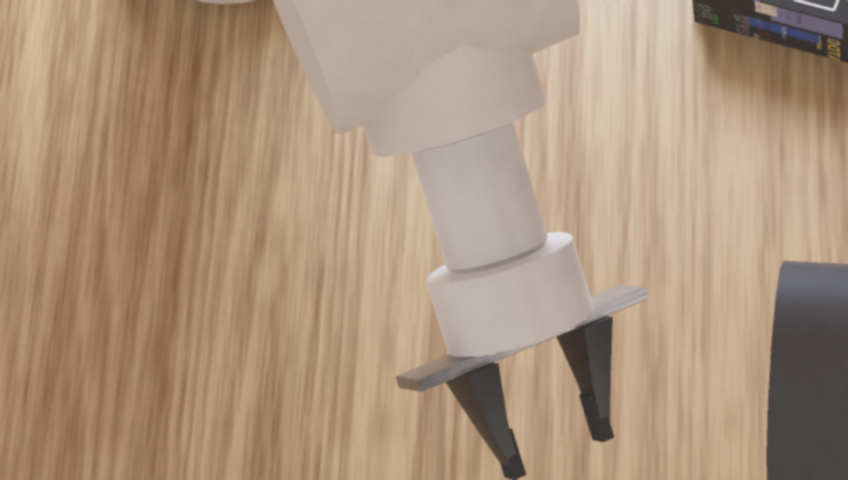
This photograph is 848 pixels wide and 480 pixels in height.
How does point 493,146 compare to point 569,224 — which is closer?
point 493,146

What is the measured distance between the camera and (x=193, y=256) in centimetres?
168.4

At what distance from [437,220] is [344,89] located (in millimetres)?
83

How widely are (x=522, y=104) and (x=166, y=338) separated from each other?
424 mm

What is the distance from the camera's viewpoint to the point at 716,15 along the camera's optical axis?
1703 millimetres

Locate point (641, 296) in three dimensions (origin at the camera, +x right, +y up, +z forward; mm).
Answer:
(97, -25, 1350)

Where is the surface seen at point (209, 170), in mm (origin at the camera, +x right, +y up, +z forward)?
(-122, 39, 1711)

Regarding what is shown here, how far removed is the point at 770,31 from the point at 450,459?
311 mm

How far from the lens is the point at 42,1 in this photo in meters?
1.787

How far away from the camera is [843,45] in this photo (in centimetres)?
167.7

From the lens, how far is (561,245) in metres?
1.317

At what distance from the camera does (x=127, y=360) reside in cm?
165.5

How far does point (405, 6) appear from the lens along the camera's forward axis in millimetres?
1261

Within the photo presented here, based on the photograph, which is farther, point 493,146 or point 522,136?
point 522,136

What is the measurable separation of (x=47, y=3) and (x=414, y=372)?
1.807 ft

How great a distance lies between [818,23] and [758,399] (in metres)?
0.222

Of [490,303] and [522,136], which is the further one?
[522,136]

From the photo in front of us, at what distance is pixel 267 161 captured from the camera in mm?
1709

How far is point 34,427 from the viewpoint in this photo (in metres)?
1.642

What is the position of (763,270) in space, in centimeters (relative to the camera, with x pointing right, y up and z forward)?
(18.4, -1.7, 163.2)

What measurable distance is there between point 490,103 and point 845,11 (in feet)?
1.427
